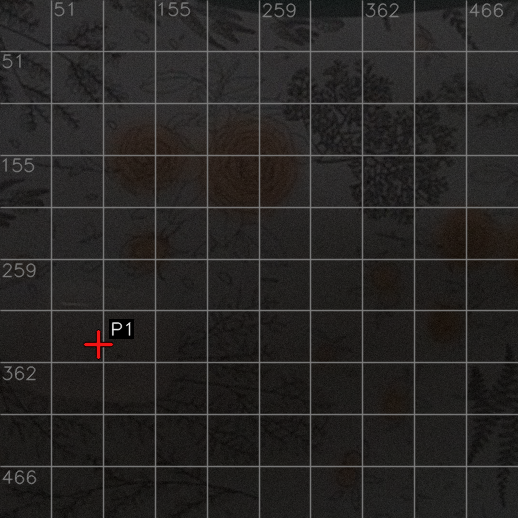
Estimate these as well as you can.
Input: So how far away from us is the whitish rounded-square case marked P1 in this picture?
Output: approximately 28.3 centimetres
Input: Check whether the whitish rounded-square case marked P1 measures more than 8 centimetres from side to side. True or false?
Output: false
